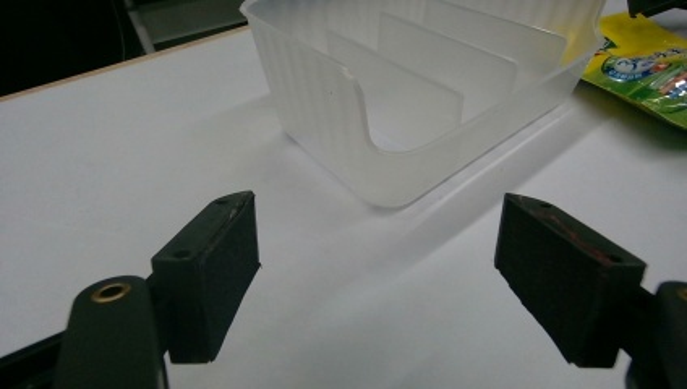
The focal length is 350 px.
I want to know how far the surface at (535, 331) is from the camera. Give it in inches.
6.4 inches
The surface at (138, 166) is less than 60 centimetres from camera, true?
Yes
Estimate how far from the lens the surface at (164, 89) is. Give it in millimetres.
324 millimetres
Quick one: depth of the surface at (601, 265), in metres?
0.066 metres
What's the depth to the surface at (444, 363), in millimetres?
154 millimetres
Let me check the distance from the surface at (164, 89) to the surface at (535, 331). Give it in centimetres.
34.2 centimetres
